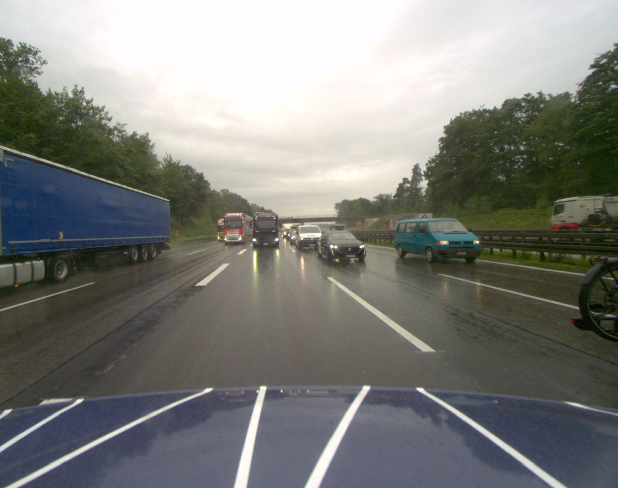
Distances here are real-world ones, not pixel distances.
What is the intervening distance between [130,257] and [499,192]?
7196 cm

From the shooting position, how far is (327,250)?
600 inches

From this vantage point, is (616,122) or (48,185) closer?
(48,185)

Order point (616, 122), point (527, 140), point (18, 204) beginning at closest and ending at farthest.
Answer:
point (18, 204), point (616, 122), point (527, 140)

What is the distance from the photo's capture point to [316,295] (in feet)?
26.2

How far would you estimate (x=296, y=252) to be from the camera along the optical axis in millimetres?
22130

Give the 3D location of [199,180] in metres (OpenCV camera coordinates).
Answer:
(-26.51, -15.09, 68.68)

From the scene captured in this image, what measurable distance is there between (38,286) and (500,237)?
1831 cm

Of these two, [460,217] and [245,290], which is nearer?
[245,290]

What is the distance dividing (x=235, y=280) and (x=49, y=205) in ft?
20.9

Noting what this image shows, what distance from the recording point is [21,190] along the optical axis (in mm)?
7366

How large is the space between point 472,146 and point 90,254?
86076mm

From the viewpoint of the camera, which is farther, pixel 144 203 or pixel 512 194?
pixel 512 194

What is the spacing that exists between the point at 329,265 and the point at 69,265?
10172 mm

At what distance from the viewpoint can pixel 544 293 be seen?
328 cm

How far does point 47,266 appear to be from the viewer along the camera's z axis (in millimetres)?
8332

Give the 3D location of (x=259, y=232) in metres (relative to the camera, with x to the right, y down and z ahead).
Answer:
(-4.83, -1.04, 27.59)

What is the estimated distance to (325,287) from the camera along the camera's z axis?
8.94 metres

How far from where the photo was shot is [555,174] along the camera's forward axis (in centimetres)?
6037

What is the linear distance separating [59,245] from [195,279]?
14.7 ft

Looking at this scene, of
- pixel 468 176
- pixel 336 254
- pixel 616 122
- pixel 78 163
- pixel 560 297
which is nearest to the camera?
pixel 560 297

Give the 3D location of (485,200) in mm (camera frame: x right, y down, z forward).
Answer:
(30082, -7709, 58850)

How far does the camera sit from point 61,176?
29.4 feet
